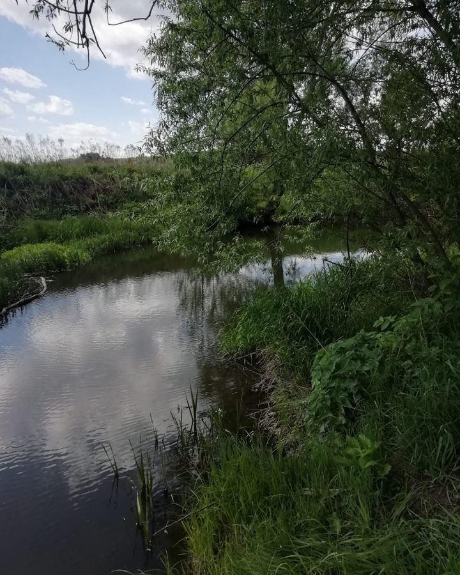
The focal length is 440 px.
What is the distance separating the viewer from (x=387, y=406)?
342cm

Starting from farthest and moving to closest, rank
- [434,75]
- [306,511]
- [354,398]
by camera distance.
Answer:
[434,75] > [354,398] > [306,511]

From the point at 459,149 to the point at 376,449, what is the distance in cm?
271

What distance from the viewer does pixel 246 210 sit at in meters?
6.40

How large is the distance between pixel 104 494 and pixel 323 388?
2114 millimetres

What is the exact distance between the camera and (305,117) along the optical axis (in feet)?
13.3

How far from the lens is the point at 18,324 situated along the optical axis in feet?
28.1

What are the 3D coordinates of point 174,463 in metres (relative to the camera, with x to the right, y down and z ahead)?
(-0.52, 1.64, 4.08)

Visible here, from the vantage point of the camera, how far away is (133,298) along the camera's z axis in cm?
1048

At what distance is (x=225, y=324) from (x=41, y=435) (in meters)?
3.56

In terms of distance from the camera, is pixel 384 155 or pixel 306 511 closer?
pixel 306 511

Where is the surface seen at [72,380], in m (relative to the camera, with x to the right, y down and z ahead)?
(-2.23, 1.32, 6.20)

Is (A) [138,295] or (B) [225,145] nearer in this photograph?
(B) [225,145]

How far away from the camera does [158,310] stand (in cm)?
934

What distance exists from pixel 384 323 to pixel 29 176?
1925 cm

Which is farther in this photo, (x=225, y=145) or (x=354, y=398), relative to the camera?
(x=225, y=145)

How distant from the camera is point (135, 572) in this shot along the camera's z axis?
2.99 meters

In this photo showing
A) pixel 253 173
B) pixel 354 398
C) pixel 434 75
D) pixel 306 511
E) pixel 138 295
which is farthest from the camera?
pixel 138 295

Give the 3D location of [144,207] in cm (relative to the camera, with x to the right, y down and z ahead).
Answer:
(-98, -91, 497)

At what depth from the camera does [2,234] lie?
563 inches

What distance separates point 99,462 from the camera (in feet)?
14.0

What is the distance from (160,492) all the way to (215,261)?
2.89m

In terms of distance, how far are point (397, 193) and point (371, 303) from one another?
4.75 ft
